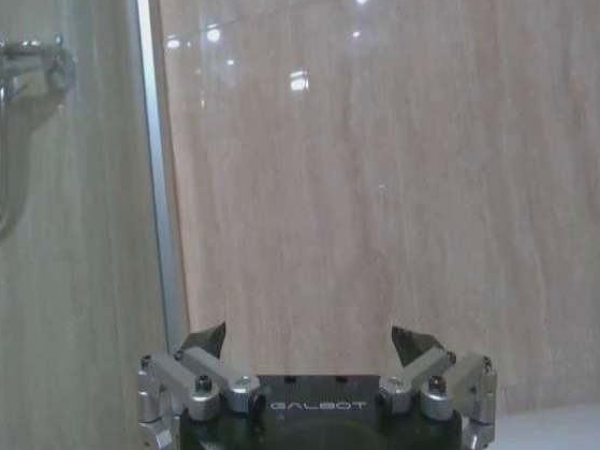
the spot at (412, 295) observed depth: 25 inches
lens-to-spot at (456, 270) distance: 25 inches
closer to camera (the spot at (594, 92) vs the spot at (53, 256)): the spot at (53, 256)
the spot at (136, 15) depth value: 23 inches
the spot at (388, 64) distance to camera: 26 inches
